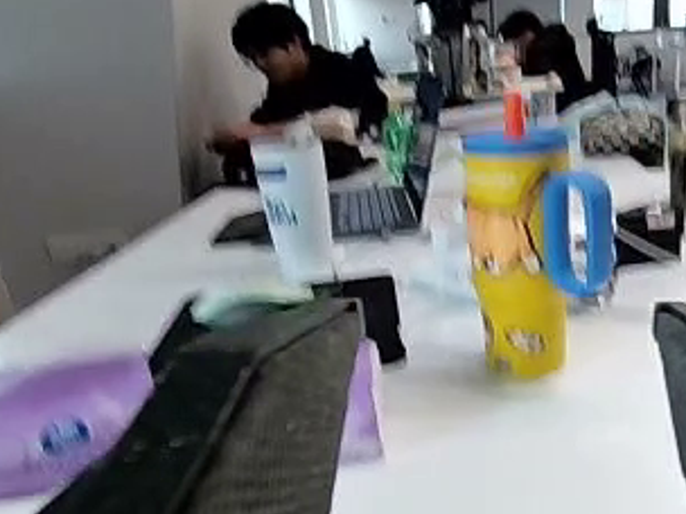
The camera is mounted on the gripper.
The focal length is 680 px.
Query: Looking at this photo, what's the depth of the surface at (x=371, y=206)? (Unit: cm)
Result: Roughly 118.5 cm
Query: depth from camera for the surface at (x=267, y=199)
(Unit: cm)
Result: Roughly 91.8 cm
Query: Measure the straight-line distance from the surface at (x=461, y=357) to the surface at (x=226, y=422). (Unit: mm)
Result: Roughly 549 mm
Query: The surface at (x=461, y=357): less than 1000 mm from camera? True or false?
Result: True
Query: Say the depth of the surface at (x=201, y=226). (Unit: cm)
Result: Roughly 123.8 cm
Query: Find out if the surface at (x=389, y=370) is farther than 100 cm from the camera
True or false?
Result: False
